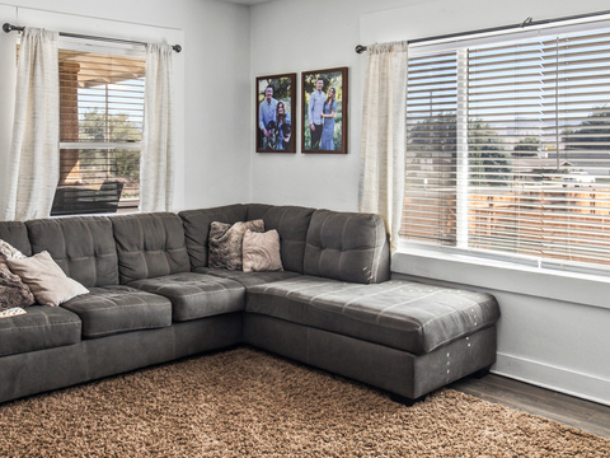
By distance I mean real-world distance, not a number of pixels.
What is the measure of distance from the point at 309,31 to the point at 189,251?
1.91 meters

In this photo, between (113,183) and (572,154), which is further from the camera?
(113,183)

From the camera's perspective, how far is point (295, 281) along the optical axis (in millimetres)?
4389

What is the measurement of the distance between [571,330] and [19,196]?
335 cm

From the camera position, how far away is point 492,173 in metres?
4.14

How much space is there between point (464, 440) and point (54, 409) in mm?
1963

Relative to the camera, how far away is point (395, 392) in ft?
11.6

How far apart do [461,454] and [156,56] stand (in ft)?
11.0

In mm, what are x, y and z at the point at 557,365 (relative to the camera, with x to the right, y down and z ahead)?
(1369, 742, 3908)

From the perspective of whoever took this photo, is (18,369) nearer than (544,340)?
Yes

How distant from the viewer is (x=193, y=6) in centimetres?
507

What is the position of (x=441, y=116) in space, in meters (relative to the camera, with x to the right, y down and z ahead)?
(0.86, -0.73, 4.36)

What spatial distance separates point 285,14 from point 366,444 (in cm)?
346

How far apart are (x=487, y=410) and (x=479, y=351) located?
0.49 metres

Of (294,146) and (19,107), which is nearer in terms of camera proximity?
(19,107)

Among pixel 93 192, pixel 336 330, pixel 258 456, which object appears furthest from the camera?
pixel 93 192

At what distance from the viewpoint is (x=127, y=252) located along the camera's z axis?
14.5 ft

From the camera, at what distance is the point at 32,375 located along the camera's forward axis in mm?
3314

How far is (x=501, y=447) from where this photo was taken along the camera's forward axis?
3.09 metres

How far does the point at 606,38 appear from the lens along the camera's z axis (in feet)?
11.9

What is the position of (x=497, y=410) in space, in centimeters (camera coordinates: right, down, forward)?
(94, 90, 353)

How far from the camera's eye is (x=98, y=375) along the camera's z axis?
361 centimetres

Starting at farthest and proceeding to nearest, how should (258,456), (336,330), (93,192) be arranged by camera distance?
1. (93,192)
2. (336,330)
3. (258,456)
